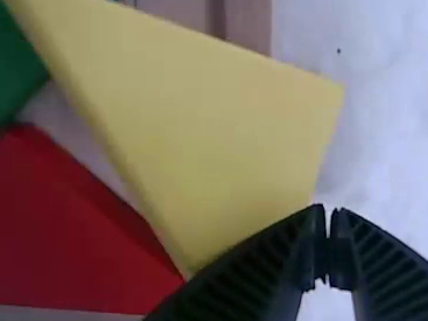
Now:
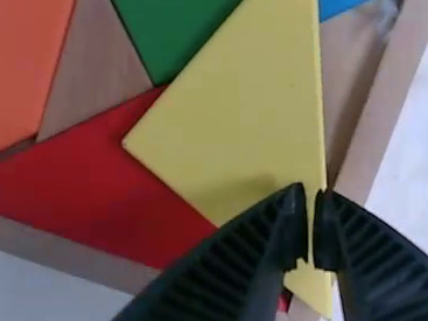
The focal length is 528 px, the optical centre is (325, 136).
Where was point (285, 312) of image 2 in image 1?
hidden
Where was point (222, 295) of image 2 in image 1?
on the gripper
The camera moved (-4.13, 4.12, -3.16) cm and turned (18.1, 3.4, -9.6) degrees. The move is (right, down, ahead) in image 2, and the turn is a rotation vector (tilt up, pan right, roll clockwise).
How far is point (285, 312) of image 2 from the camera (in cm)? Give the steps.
Same point in image 1: hidden, so can't triangulate
Depth: about 15.6 cm
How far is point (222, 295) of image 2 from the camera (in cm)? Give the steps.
Same point in image 1: it moves with the camera, so can't triangulate
Depth: about 9.7 cm
